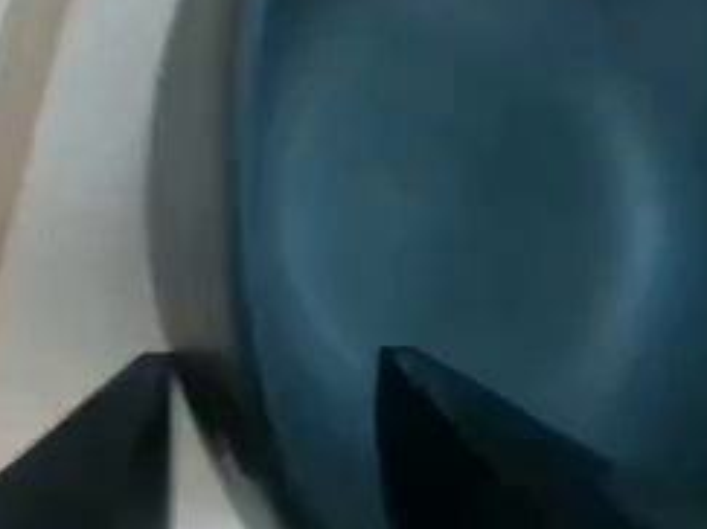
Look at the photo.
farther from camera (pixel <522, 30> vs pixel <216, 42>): pixel <522, 30>
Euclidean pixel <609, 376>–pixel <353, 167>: 5.6 cm
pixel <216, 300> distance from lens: 8.6 cm
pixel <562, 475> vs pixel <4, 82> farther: pixel <4, 82>
